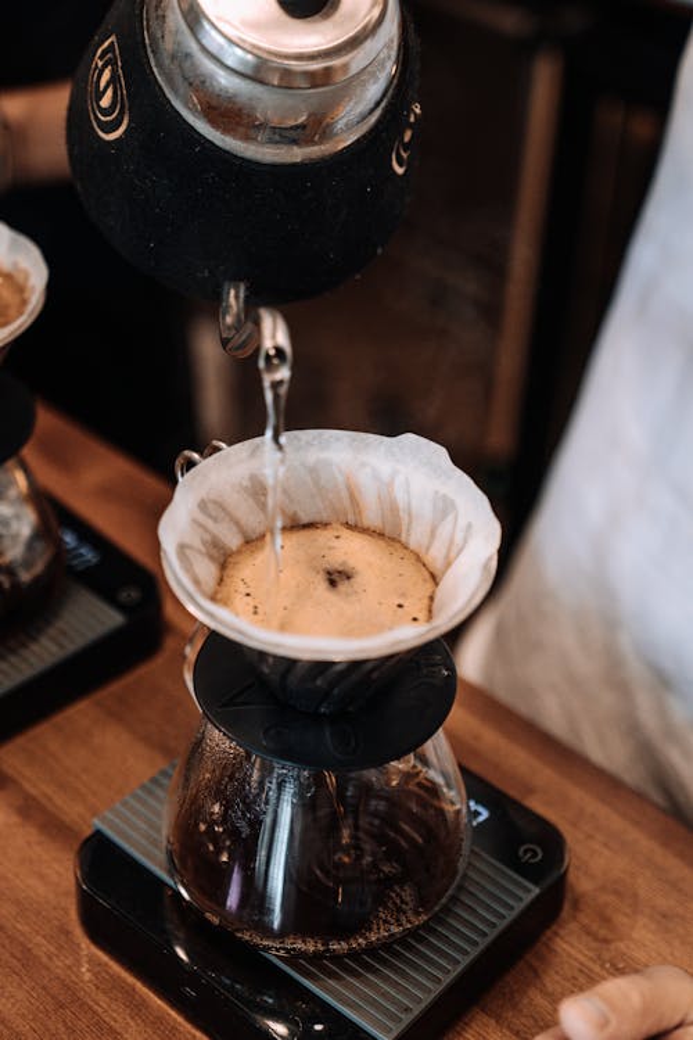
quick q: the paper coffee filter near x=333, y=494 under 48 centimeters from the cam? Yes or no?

No

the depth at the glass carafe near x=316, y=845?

72.3 centimeters

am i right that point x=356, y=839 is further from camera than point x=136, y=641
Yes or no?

No

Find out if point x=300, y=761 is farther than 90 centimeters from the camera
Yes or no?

No

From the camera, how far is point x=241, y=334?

73.7 centimeters

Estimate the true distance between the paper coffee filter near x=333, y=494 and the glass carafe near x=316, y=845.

13.0 centimeters

